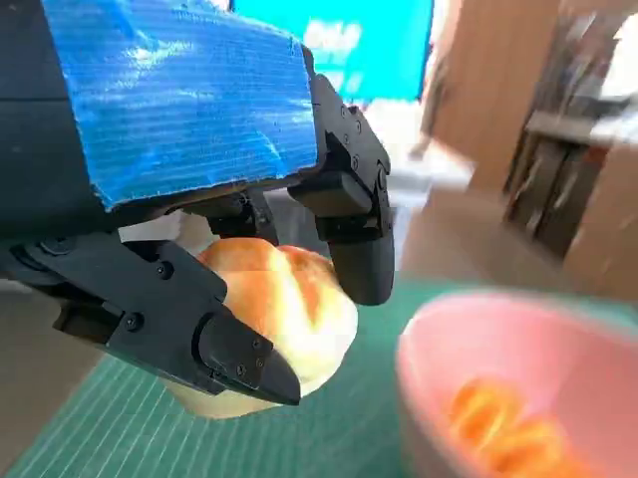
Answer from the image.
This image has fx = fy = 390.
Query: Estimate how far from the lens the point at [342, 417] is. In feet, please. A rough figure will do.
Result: 1
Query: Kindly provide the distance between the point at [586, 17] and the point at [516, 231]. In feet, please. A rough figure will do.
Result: 5
